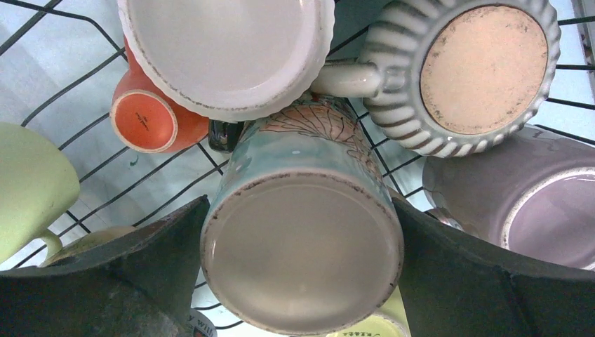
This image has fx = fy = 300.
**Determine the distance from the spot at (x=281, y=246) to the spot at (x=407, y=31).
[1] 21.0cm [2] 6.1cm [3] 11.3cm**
[3] 11.3cm

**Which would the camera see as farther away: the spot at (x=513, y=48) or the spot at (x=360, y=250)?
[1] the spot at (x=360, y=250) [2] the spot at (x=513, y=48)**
[2] the spot at (x=513, y=48)

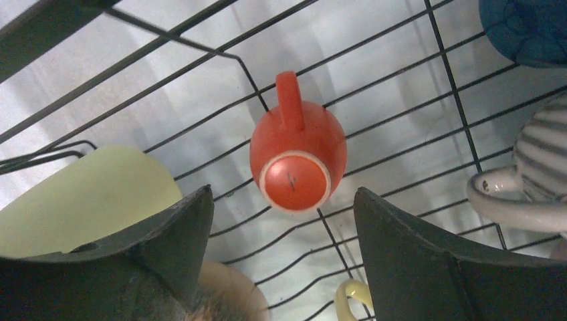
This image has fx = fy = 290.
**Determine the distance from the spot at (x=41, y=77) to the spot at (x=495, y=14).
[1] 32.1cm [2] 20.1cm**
[1] 32.1cm

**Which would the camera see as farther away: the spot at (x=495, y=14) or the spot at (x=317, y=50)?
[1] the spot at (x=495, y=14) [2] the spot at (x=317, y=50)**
[2] the spot at (x=317, y=50)

